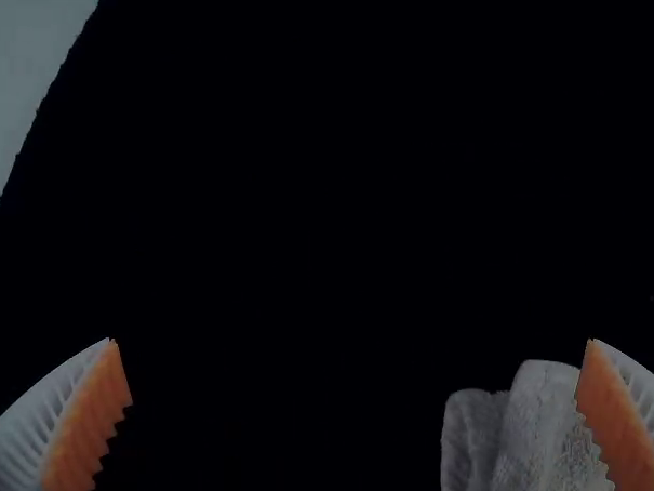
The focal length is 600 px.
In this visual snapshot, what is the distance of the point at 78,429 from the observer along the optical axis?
0.10m

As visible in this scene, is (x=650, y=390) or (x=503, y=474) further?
(x=503, y=474)

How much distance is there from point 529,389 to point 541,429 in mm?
13

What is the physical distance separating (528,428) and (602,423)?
2.27 inches

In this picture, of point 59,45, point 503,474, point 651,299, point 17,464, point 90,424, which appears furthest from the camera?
point 59,45

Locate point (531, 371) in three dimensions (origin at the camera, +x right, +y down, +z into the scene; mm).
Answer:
(62, 38, 169)

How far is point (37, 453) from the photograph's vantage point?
0.279 ft

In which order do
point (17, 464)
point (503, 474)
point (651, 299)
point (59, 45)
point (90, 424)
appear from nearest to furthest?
point (17, 464) → point (90, 424) → point (503, 474) → point (651, 299) → point (59, 45)

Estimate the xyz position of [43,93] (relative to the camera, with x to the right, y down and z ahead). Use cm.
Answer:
(-18.6, -10.0, 33.2)

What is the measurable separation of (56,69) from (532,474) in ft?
1.19

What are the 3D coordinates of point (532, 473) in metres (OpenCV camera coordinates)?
(0.060, 0.067, 0.155)

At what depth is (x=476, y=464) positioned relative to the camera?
0.17 m

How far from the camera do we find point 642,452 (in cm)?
8.6

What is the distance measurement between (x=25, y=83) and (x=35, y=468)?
337 mm

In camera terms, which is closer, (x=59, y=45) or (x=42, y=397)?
(x=42, y=397)

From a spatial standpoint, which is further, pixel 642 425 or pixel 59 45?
pixel 59 45

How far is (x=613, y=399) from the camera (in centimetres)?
10.1

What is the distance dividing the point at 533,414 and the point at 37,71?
14.35 inches

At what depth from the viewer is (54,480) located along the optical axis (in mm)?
83

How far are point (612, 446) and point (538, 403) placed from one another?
0.06m

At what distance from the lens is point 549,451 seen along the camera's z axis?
6.17 inches

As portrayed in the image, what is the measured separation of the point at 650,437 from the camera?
0.09 metres

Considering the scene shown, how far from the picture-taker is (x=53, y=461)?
0.279ft
